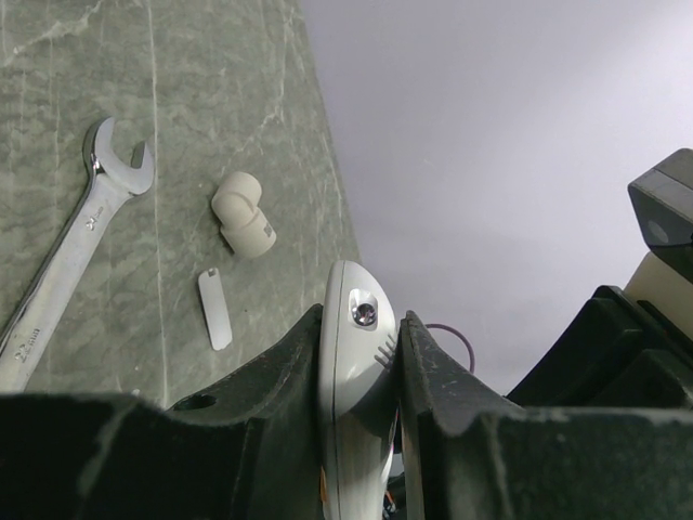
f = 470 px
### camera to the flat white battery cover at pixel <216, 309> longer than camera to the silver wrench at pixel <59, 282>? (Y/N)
Y

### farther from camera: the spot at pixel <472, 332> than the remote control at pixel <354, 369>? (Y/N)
Y

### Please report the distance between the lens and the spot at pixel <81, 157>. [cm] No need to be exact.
approx. 28 centimetres

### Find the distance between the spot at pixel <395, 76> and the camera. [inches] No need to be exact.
approx. 28 inches

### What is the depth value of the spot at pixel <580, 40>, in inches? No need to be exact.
approx. 25 inches

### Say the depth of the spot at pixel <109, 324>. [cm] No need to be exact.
approx. 28 centimetres

